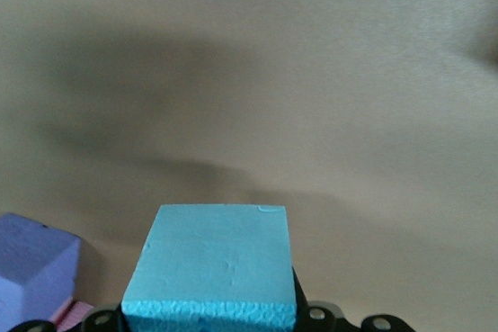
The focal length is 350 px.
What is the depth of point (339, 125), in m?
0.217
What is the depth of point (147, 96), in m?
0.227
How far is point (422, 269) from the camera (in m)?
0.240
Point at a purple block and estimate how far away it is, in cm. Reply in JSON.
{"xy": [15, 265], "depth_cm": 22.6}
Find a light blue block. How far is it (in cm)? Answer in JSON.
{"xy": [208, 301], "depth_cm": 11.0}
